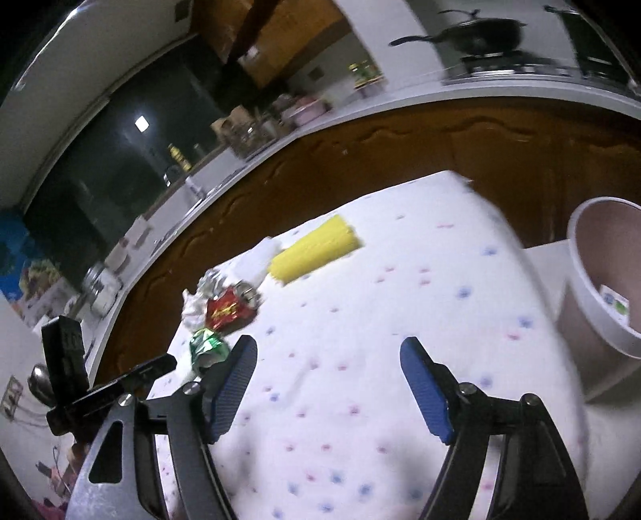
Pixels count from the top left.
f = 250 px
The point at (322,412) vs the point at (342,235): is the first one nearer the camera?
Yes
I'd like to know the distance between the point at (398,425) and the point at (202,192). (Unit: m)
1.778
Determine whether the point at (398,425) or the point at (361,69) is closer to the camera.
point at (398,425)
Check whether the distance from the camera to the point at (202,192) is below 2 meters.
Yes
Ranking the point at (339,99) and the point at (291,345) by distance from the camera, which comes out farther?
point at (339,99)
